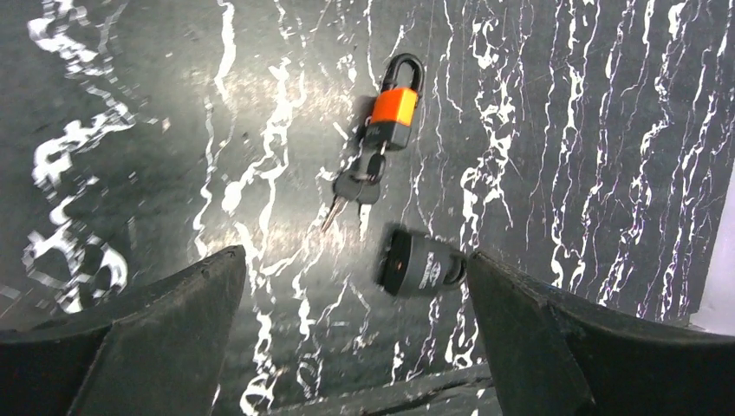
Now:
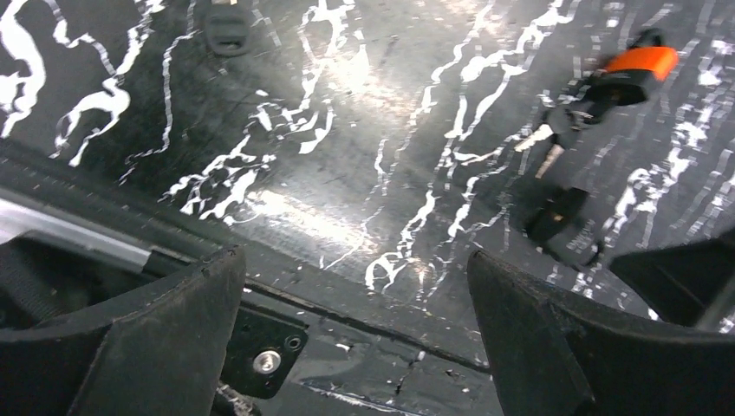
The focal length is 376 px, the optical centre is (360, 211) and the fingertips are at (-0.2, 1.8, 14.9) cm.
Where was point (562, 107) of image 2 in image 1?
[346, 173]
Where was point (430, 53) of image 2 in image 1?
[180, 210]
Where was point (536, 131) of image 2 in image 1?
[334, 206]
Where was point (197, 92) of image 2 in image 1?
out of view
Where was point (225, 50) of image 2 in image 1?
out of view
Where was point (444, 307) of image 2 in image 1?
[339, 386]
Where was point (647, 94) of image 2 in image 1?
[402, 142]
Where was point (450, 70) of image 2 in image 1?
[208, 212]
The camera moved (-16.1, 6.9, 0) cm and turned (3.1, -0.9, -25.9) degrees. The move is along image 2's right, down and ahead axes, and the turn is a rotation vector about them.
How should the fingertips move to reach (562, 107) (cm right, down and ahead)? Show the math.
Match in image 1: (346, 173)
Lens distortion: small
Without the rotation = (346, 173) rotated by (-3.1, 0.9, 25.9) degrees = (365, 192)
Shift in x = 365 - 562 = -197 px
Pixels from centre = 365 - 360 = 5 px
Depth = (focal length * move right - pixels from centre * move ahead) / shift = (376 * (-16.1) - 5 * 0) / (-197) = (-6053.6 - 0) / (-197) = -6053.6 / (-197) = 30.7 cm
Right of the camera: about 16.6 cm
Down from the camera: about -8.6 cm
From the fingertips = (right, down, depth) - fingertips = (16.6, -8.6, 30.7) - (-0.2, 1.8, 14.9) = (16.8, -10.4, 15.8) cm
Would closing now pinch that exact spot? no
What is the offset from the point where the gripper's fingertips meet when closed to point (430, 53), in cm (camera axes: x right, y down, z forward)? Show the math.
Match in image 1: (180, 210)
Lens distortion: small
Without the rotation = (180, 210) rotated by (-3.1, 0.9, 25.9) degrees = (202, 153)
Shift in x = 202 - 430 = -228 px
Pixels from centre = 202 - 360 = -158 px
Depth = (focal length * move right - pixels from centre * move ahead) / shift = (376 * (-16.1) - (-158) * 0) / (-228) = (-6053.6 - 0) / (-228) = -6053.6 / (-228) = 26.6 cm
Right of the camera = (x - centre x) * depth / focal length = (430 - 360) * 26.6 / 376 = 5.0 cm
Down from the camera = (y - centre y) * depth / focal length = (53 - 211) * 26.6 / 376 = -11.2 cm
From the fingertips = (right, down, depth) - fingertips = (5.0, -11.2, 26.6) - (-0.2, 1.8, 14.9) = (5.2, -13.0, 11.7) cm
Would closing now pinch that exact spot? no
